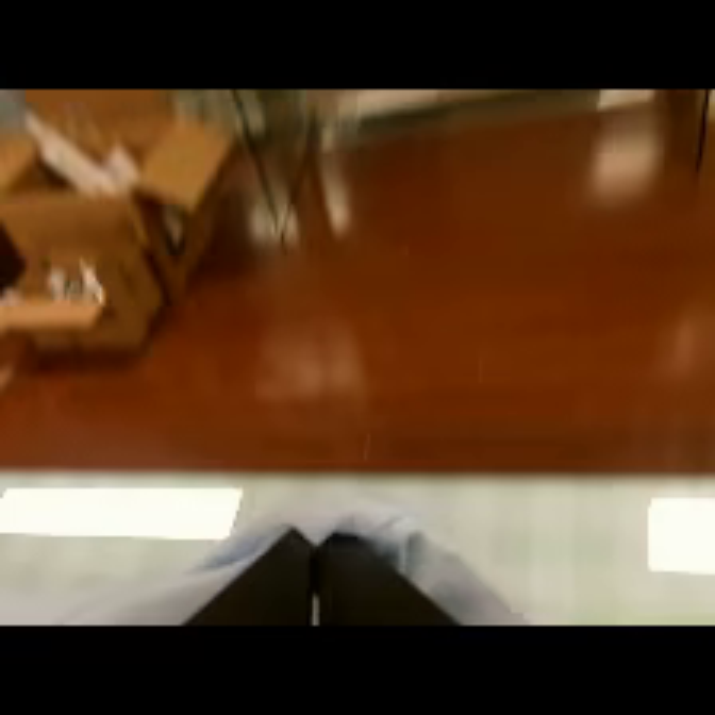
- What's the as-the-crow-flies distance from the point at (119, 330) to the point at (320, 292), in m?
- It comes to 0.547 m.
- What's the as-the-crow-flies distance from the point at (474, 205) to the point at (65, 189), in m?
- It comes to 1.128 m.
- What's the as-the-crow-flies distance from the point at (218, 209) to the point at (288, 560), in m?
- It comes to 2.282 m.
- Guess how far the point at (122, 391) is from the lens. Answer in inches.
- 73.0 in from the camera.
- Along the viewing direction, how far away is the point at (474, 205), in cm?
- Depth: 205.3 cm.
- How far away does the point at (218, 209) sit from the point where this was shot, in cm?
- Depth: 233.4 cm.
